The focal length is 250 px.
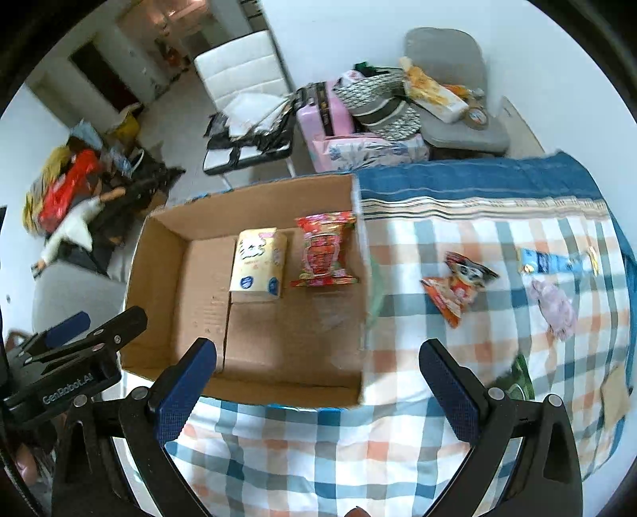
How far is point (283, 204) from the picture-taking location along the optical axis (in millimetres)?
331

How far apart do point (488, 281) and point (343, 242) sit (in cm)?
20.7

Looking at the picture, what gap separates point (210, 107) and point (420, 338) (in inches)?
110.13

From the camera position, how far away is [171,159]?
180.4 centimetres

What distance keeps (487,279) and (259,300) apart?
0.318 meters

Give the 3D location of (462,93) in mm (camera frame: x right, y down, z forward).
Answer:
(641, -779, 729)

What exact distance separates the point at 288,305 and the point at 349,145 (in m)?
0.824

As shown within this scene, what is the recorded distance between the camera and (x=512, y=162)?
33.7cm

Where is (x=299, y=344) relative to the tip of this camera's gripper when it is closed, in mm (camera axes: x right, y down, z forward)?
(-24, 64, 192)

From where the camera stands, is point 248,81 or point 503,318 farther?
point 248,81

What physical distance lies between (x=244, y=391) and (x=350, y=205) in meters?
0.275

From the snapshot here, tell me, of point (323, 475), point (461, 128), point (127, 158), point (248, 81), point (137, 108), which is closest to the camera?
point (323, 475)

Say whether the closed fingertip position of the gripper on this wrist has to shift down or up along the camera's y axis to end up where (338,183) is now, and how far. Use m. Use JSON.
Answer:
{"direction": "up", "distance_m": 0.144}

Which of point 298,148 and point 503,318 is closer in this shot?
point 503,318

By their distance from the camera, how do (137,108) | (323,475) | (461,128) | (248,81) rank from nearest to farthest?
1. (323,475)
2. (461,128)
3. (248,81)
4. (137,108)

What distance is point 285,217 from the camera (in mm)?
358

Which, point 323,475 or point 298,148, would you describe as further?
point 298,148

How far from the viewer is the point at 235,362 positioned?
33.0 cm

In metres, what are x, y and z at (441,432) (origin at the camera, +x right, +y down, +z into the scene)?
(0.161, 0.210, 0.235)

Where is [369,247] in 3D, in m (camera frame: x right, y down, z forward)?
(0.076, -0.033, 0.349)

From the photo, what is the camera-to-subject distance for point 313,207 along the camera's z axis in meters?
0.335

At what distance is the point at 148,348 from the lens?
1.020 ft

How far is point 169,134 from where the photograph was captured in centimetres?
202.6

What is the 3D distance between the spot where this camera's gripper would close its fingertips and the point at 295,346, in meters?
0.206

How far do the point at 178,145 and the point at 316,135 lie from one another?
1.713m

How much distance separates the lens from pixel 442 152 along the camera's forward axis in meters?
0.838

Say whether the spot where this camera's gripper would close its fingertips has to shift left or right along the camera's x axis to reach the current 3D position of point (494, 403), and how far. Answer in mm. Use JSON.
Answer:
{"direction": "right", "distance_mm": 59}
